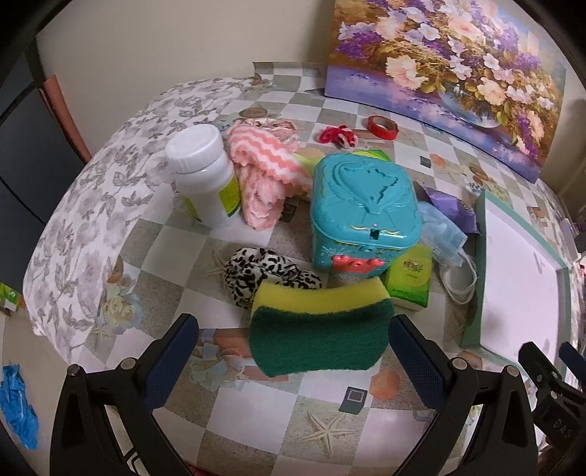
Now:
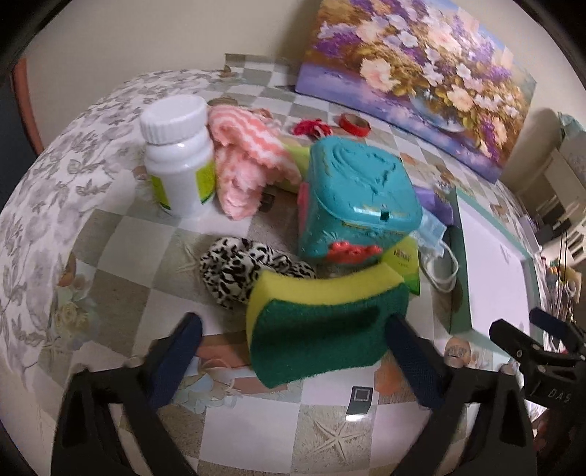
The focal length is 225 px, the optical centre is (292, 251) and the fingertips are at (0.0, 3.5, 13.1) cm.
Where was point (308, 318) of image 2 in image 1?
[294, 323]
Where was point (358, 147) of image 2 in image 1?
[361, 163]
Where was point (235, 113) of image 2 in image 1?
[250, 135]
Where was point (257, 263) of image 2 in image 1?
[265, 272]
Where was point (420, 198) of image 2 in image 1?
[440, 206]
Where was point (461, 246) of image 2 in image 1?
[482, 256]
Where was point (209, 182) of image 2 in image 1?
[233, 198]
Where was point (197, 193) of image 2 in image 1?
[223, 209]
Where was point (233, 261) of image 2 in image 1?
[245, 270]
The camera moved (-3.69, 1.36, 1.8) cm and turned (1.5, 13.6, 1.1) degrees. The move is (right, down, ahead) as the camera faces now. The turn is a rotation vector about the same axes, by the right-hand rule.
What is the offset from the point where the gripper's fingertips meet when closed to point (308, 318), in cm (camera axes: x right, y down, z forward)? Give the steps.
In image 1: (294, 323)
Lens distortion: small
With the camera's turn undone = (294, 323) rotated by (-1.5, -13.6, -1.1) degrees = (241, 332)
Disparity in x = 241 - 308 = -67 px
Pixels from centre = 241 - 292 = -51 px
Depth = (focal length * move right - pixels from centre * move ahead) / disparity = (225 * (-3.69) - (-51) * 1.8) / (-67) = (-830.25 - (-91.8)) / (-67) = -738.45 / (-67) = 11.0 cm
Right of the camera = (x - centre x) * depth / focal length = (308 - 292) * 11.0 / 225 = 0.8 cm
Down from the camera = (y - centre y) * depth / focal length = (318 - 251) * 11.0 / 225 = 3.3 cm
Offset = (right, down, depth) - fingertips = (0.8, 3.3, 11.0) - (0.0, 3.5, 13.1) = (0.8, -0.2, -2.1) cm
Is that point where the fingertips would close? yes
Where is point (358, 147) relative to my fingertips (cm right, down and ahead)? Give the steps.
In image 1: (361, 163)
Lens distortion: large, but it has little effect on this depth
With the camera's turn undone = (361, 163) rotated by (-1.5, -13.6, -1.1) degrees = (304, 172)
Disparity in x = 304 - 358 = -54 px
Pixels from centre = 304 - 292 = 12 px
Depth = (focal length * move right - pixels from centre * move ahead) / disparity = (225 * (-3.69) - 12 * 1.8) / (-54) = (-830.25 - 21.6) / (-54) = -851.85 / (-54) = 15.8 cm
Right of the camera ~ 5.2 cm
Down from the camera ~ -8.2 cm
Offset = (right, down, depth) - fingertips = (5.2, -8.2, 15.8) - (0.0, 3.5, 13.1) = (5.2, -11.7, 2.7) cm
Is that point where the fingertips would close? no
